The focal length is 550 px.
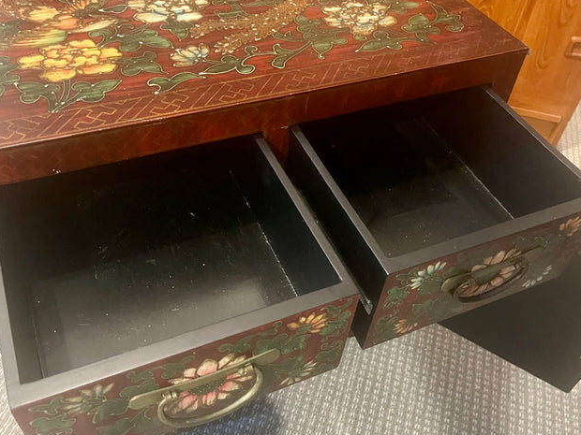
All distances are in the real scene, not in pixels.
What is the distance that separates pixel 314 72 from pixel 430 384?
2.09ft

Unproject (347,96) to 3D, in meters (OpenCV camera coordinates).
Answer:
(0.07, -0.16, 0.72)

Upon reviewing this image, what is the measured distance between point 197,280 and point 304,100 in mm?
277

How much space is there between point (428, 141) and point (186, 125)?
0.47m

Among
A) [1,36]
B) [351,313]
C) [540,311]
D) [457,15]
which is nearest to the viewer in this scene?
[351,313]

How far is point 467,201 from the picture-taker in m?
0.85

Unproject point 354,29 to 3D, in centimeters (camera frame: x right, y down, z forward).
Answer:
(9, -27, 79)

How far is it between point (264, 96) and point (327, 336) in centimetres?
30

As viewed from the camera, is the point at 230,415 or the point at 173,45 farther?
the point at 230,415

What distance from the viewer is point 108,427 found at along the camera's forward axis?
51cm

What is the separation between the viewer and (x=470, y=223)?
0.83 metres

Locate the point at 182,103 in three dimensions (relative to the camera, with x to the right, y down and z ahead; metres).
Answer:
(-0.13, -0.13, 0.64)

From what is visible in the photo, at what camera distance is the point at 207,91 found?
66cm

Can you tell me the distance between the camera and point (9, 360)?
18.3 inches

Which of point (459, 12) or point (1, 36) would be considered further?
point (459, 12)

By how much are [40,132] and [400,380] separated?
0.76 m

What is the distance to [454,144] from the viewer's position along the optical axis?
93 cm

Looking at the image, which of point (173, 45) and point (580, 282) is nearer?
point (173, 45)

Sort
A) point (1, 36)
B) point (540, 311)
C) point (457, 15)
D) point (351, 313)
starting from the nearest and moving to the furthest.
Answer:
point (351, 313)
point (1, 36)
point (457, 15)
point (540, 311)

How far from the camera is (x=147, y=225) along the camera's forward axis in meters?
0.80

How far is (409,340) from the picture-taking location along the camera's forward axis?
1.10 m

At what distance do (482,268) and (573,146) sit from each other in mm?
1115

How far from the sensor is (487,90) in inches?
32.0
